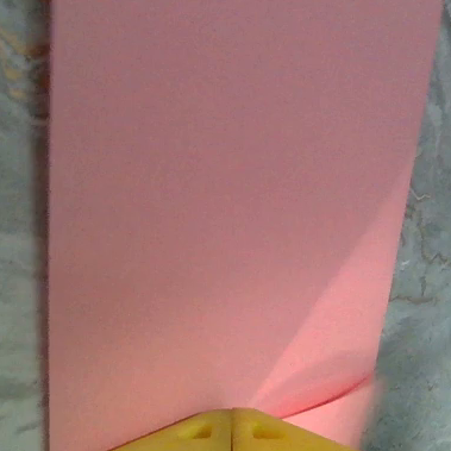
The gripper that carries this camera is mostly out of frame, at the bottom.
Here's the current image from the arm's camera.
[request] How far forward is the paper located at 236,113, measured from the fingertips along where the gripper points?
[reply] About 0.7 inches
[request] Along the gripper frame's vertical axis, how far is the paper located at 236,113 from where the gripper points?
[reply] Up by 2.3 inches
